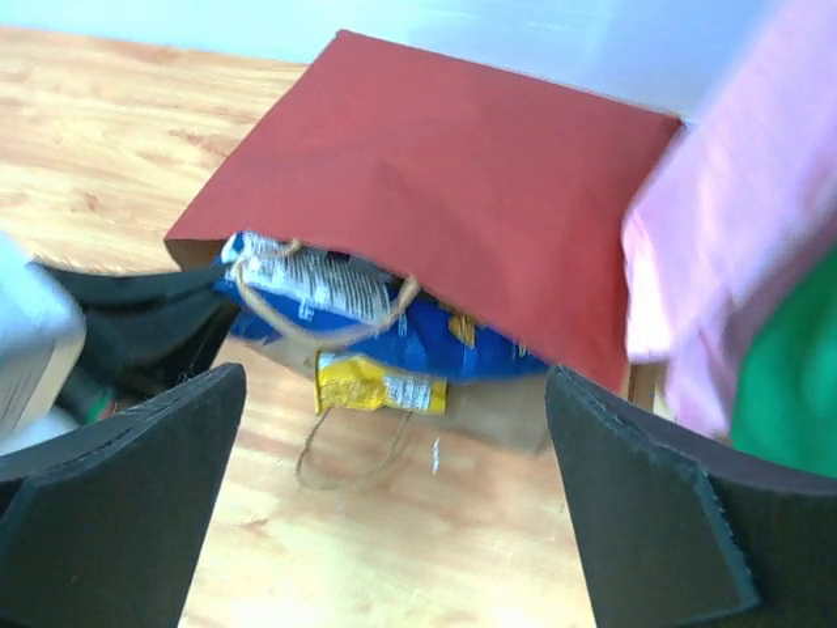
**Give the distance from the end effector fingertips to the blue snack bag near (327, 293). Measure in meters. Leave out the unit.**
0.133

**How much does the wrist need to advance for the fingertips to be even with the yellow packet near (353, 382)? Measure in meters. Leave out the unit.**
0.148

**I need to line up with the yellow packet near (353, 382). How far sideways? Measure in meters. Leave out the unit. Count right as positive.**
-0.045

